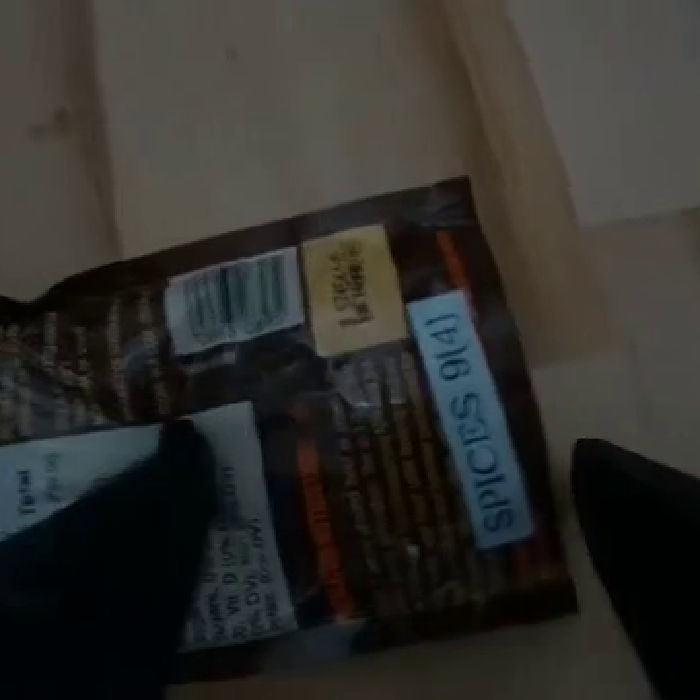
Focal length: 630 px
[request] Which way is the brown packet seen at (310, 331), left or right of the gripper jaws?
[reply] Going by the photo, left.
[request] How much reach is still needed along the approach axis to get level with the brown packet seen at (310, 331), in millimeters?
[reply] Roughly 7 mm ahead of the tips.
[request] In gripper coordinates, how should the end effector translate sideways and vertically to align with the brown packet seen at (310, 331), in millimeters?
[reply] Move the gripper 16 mm left and 21 mm up.
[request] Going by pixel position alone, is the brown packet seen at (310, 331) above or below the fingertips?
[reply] The brown packet seen at (310, 331) appears above the fingertips in the picture.
